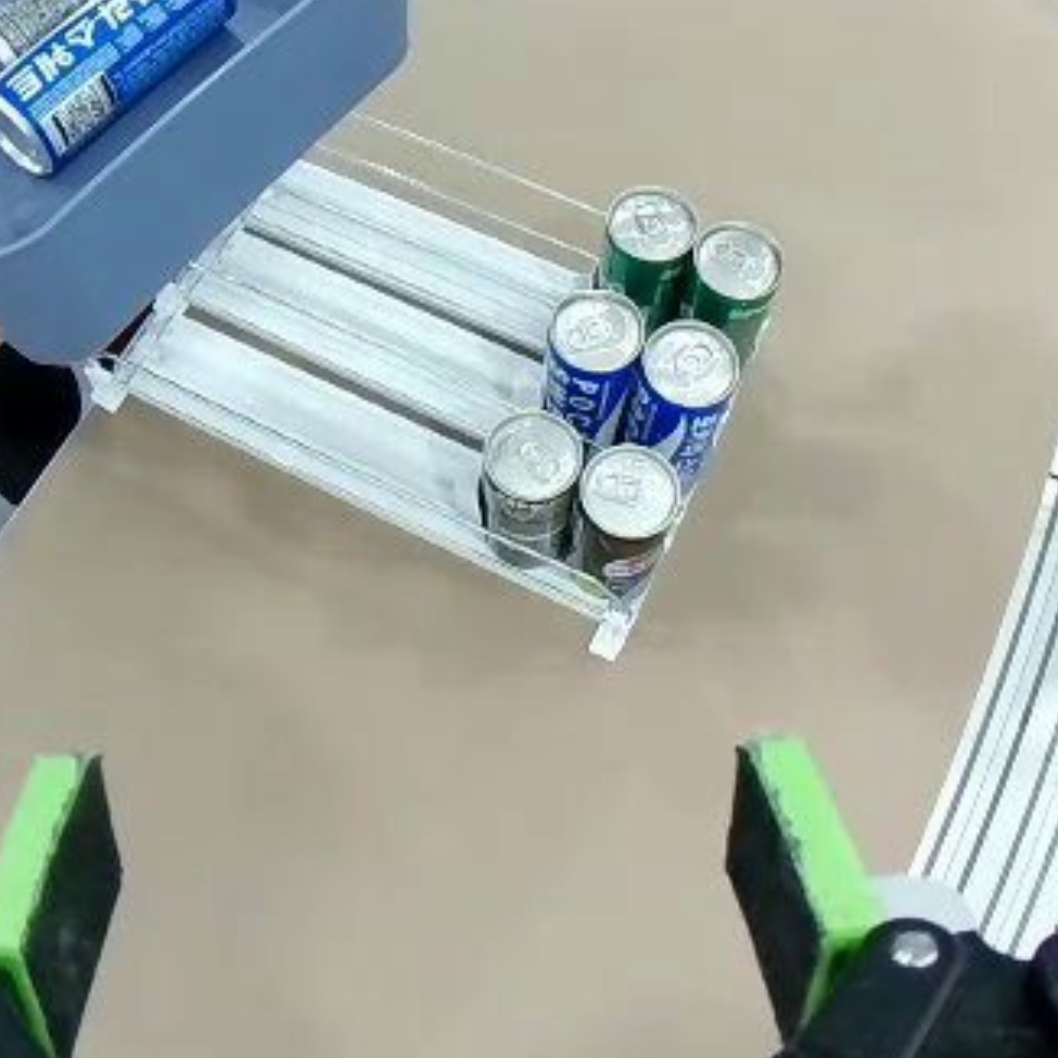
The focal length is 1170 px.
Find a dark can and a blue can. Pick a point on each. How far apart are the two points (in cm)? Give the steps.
Dark can: at (626, 489), depth ≈ 59.3 cm
Blue can: at (69, 86), depth ≈ 50.7 cm
Offset in the image plane ≈ 32.6 cm
Depth offset = 59.3 - 50.7 = 8.6 cm
Total distance = sqrt(offset in the image plane^2 + depth offset^2) = sqrt(32.6^2 + 8.6^2) = 33.7 cm
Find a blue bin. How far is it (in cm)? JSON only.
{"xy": [53, 262], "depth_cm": 44.8}
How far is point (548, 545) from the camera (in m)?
0.66
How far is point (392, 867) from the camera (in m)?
0.63
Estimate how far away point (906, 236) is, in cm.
80.3
